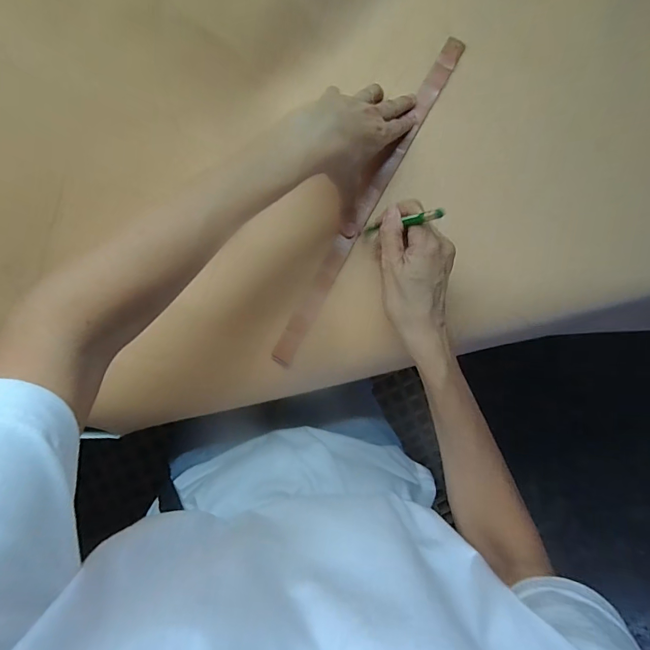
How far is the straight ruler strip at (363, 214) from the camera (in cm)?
40.9
